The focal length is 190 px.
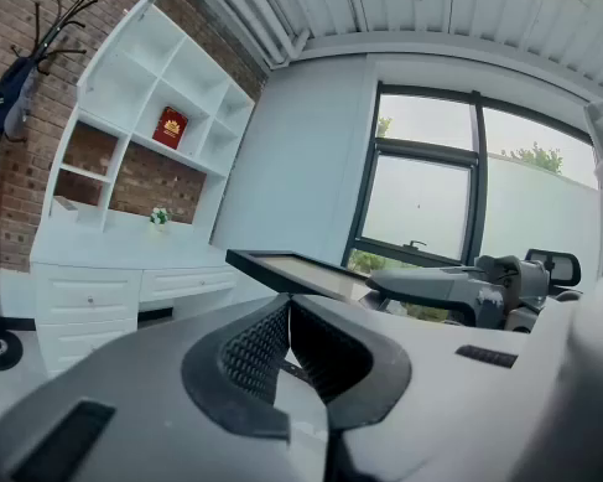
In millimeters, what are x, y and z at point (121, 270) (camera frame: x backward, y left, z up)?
(-524, 648, -137)

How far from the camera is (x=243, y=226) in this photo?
1.62 metres

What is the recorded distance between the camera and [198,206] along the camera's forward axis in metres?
1.38

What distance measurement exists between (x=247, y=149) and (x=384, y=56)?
162.9 centimetres

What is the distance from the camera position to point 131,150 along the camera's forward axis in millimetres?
835

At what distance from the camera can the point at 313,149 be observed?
1.39 meters

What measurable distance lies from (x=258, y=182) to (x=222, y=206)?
1.515 ft

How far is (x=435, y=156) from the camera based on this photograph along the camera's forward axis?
1.29 metres

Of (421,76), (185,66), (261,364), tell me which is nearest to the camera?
(261,364)

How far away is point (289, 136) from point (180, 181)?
100.3 centimetres

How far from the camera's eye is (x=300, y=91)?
4.833 ft

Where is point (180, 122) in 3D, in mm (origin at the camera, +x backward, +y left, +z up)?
(-962, 829, 788)

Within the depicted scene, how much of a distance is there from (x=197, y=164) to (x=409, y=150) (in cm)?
165.5

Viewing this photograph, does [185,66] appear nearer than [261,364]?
No

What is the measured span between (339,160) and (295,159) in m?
0.38

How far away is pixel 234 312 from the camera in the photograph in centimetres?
8.8

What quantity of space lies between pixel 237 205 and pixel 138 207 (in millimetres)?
842

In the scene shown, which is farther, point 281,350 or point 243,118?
point 243,118

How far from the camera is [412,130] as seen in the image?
4.569 ft

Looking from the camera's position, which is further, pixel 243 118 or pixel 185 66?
pixel 243 118

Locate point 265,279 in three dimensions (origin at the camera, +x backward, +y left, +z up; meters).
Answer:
(-0.145, 0.027, -0.030)

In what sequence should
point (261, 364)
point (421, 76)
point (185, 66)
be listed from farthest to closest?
point (421, 76) > point (185, 66) > point (261, 364)

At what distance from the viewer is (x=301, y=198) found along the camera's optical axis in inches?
55.86
